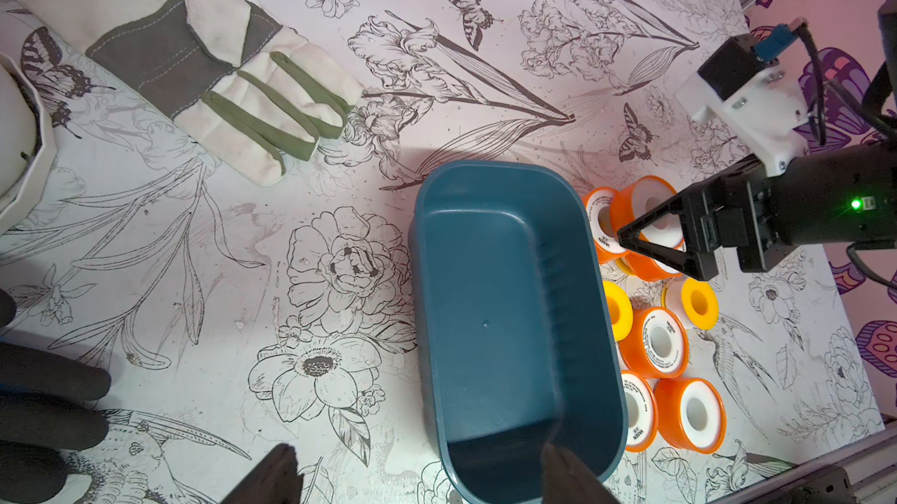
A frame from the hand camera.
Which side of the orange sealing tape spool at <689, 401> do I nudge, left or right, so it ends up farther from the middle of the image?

left

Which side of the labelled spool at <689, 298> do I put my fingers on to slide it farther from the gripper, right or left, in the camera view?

left

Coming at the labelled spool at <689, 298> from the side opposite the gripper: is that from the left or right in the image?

right

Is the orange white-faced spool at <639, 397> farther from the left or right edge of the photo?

left

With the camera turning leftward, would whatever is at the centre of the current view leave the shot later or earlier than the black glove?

earlier

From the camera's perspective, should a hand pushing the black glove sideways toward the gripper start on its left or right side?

left

